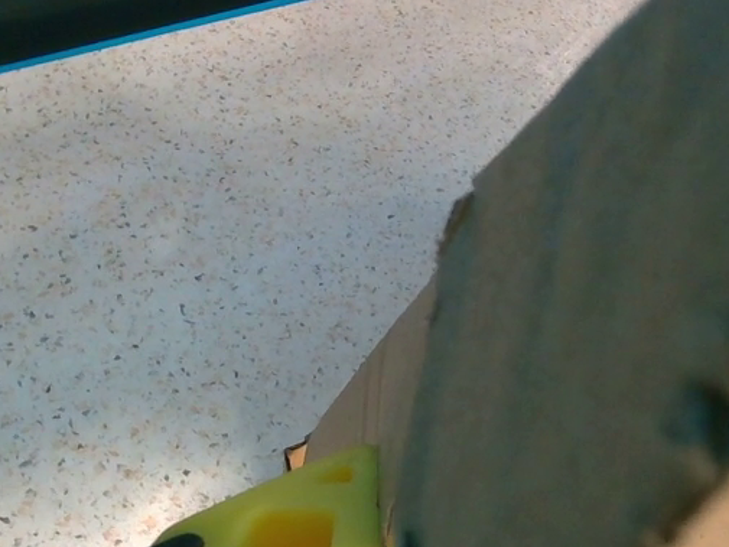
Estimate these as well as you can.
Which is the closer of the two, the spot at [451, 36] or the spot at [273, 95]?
the spot at [273, 95]
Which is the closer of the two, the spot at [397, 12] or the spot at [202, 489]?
the spot at [202, 489]
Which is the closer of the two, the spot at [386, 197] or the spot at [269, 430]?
the spot at [269, 430]
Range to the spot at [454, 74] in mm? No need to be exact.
397 millimetres
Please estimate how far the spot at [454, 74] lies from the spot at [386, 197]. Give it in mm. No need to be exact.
132 millimetres
